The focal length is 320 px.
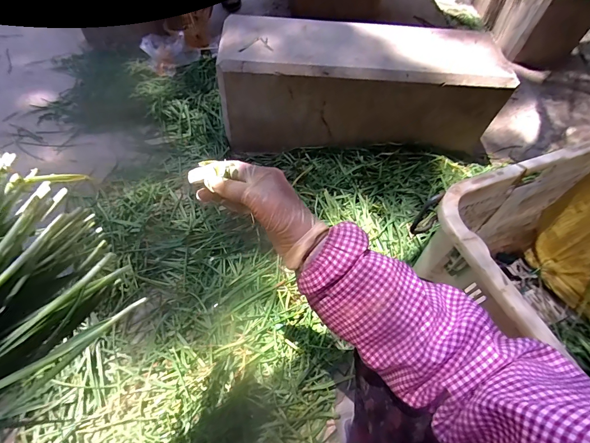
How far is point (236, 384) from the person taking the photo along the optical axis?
0.612 m

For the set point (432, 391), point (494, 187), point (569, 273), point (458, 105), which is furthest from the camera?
point (458, 105)

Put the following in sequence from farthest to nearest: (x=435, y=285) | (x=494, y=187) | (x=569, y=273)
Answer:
1. (x=569, y=273)
2. (x=494, y=187)
3. (x=435, y=285)

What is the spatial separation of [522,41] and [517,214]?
0.830 m

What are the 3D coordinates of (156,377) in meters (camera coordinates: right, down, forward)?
(-0.277, 0.313, 0.638)

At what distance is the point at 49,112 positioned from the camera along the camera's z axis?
3.512 ft

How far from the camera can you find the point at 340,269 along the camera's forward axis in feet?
0.975

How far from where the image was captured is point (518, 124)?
1059 millimetres

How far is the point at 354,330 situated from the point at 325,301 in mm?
40

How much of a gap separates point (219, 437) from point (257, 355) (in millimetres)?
151

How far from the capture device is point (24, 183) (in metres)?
0.220

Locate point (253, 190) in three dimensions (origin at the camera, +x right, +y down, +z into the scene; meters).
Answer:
(-0.040, -0.029, 0.303)

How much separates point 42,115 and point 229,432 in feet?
3.731

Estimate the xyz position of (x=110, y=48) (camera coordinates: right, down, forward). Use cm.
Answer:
(-71.0, -66.4, 122.4)

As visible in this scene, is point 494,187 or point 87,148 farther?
point 87,148

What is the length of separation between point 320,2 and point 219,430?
1.449 m

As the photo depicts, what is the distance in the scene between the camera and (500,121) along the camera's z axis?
3.568 feet

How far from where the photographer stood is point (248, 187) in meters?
0.306

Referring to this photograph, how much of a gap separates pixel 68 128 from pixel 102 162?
0.201 meters

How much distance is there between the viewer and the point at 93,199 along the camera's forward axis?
88.6cm

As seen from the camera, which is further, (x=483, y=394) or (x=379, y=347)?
(x=379, y=347)

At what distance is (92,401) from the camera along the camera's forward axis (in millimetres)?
616
